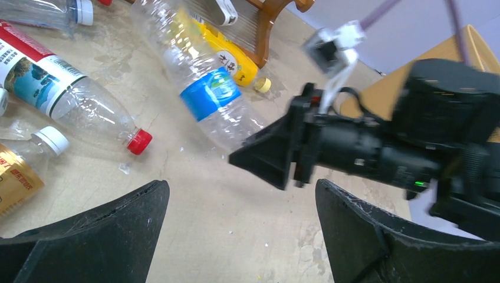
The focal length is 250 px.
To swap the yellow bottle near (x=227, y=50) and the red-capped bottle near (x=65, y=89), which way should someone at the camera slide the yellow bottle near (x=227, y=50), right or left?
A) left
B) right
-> A
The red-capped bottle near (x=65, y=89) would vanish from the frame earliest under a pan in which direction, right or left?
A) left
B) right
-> B
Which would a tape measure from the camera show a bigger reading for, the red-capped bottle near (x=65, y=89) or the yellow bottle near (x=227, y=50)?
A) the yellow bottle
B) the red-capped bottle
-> A
